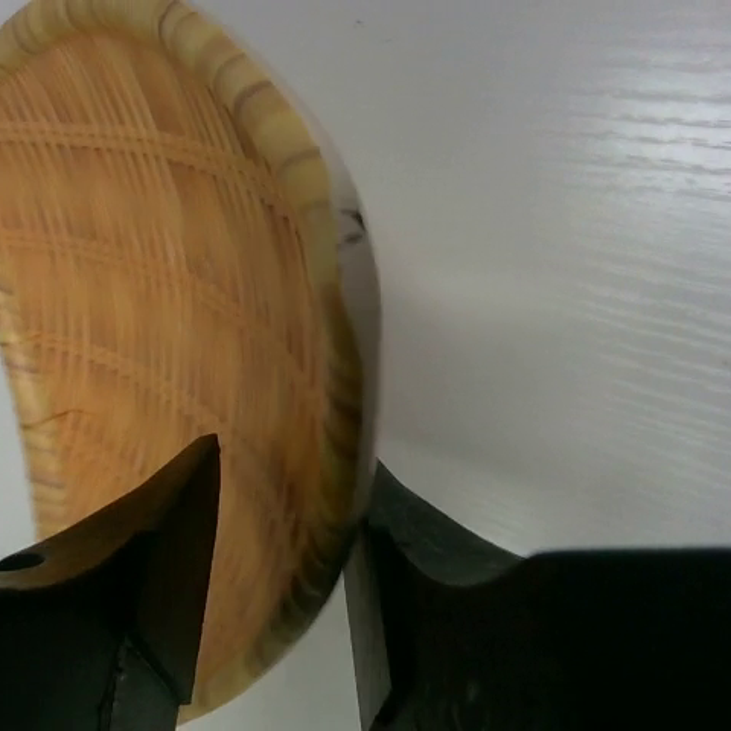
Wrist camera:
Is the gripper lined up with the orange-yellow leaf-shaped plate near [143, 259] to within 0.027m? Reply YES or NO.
NO

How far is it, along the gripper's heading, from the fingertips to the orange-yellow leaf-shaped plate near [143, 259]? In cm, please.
About 6.0cm.

